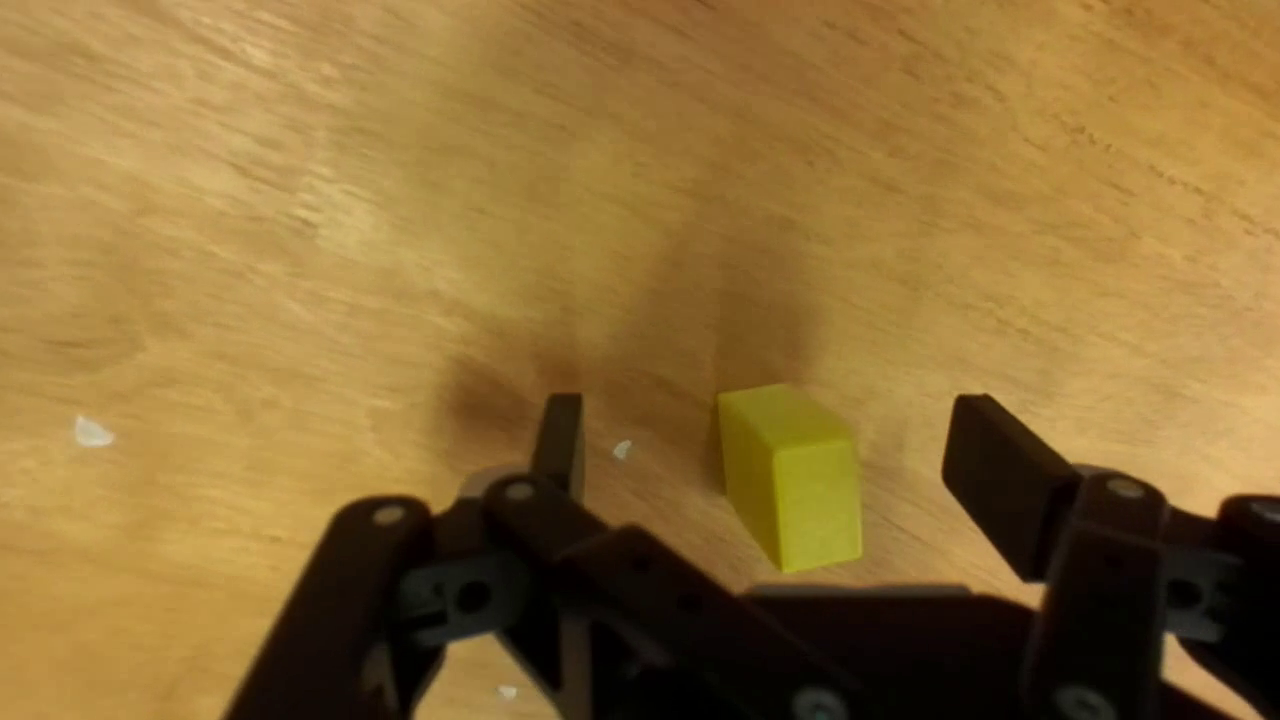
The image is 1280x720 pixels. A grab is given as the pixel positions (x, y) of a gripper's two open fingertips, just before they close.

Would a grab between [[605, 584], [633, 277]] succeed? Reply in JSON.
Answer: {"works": false, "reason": "misses"}

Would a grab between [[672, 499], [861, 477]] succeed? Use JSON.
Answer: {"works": true}

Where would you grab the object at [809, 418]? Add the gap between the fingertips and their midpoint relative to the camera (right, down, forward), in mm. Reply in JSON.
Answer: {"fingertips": [[743, 589], [801, 298]], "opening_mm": 73, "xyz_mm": [30, 20, 172]}

